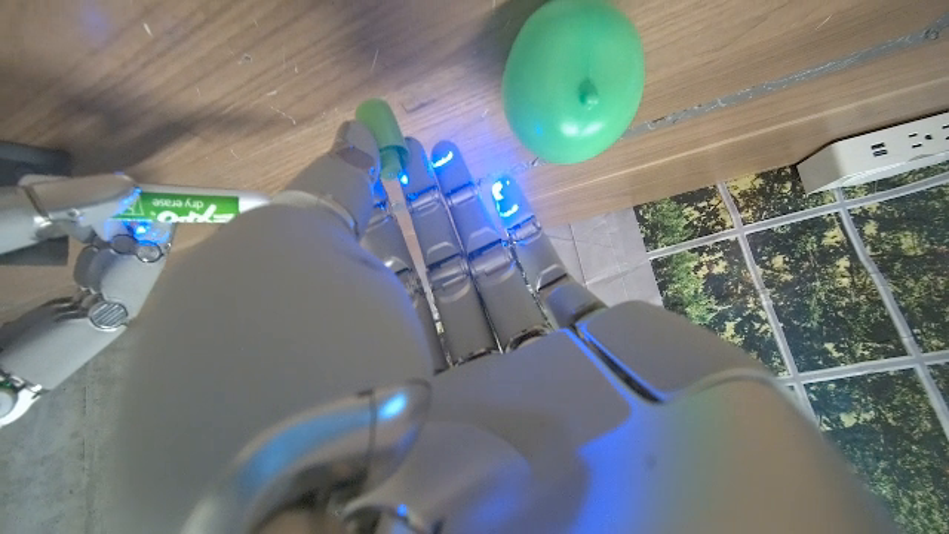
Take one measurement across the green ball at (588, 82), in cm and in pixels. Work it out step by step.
Actual span ≈ 6.6 cm
Edge pixels: (503, 82), (644, 82)
Span in pixels = 644 − 503 = 141 px
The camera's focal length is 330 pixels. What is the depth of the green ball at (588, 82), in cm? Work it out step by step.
Distance from the camera = focal length × actual span ÷ span in pixels = 330 × 6.6 ÷ 141 = 15.4 cm
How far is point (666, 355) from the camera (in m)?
0.064
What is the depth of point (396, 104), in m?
0.216
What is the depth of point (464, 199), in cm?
12.8
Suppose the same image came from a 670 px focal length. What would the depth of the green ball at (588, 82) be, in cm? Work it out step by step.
Distance from the camera = focal length × actual span ÷ span in pixels = 670 × 6.6 ÷ 141 = 31.4 cm
